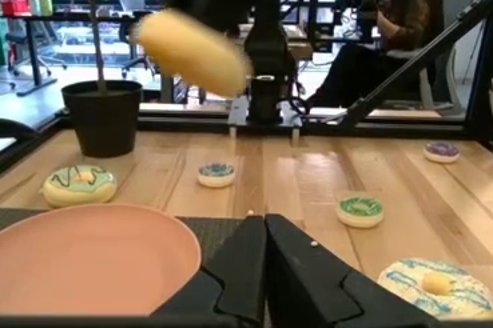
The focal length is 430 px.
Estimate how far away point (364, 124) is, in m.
0.746
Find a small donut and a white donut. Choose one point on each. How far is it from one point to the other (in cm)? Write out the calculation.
Small donut: pixel (80, 184), depth ≈ 49.0 cm
White donut: pixel (360, 210), depth ≈ 47.0 cm
Difference across the image ≈ 31.1 cm
Depth difference = 49.0 - 47.0 = 2.0 cm
Straight-line distance = √(difference across the image² + depth difference²) = √(31.1² + 2.0²) = 31.2 cm
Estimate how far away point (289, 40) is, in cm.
69.6
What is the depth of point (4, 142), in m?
0.686
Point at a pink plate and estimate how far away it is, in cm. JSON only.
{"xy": [95, 259], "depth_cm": 39.2}
